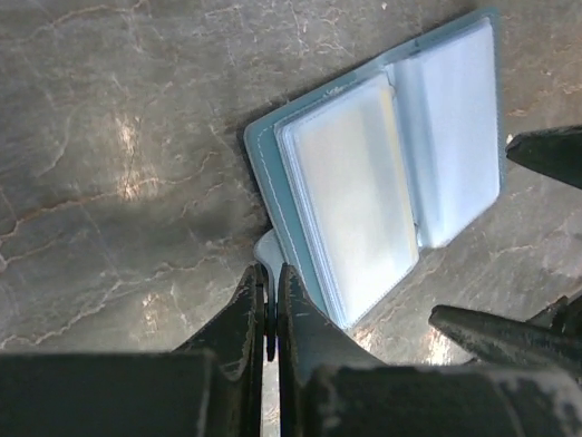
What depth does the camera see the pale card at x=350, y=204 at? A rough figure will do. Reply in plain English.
The pale card at x=350, y=204 sits 182 mm from the camera.
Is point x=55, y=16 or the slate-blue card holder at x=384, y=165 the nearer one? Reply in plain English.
Of point x=55, y=16 and the slate-blue card holder at x=384, y=165, the camera is closer to point x=55, y=16.
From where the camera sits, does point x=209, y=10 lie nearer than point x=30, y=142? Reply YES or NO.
NO
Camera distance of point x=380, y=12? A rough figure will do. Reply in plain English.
The camera is separated from point x=380, y=12 by 185 mm.
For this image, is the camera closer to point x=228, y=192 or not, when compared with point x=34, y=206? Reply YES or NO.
NO
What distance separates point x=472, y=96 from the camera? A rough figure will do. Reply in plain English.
The z-distance from the camera to point x=472, y=96 is 220 mm.
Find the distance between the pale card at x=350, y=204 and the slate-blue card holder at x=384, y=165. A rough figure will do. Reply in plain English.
The pale card at x=350, y=204 and the slate-blue card holder at x=384, y=165 sit about 26 mm from each other.
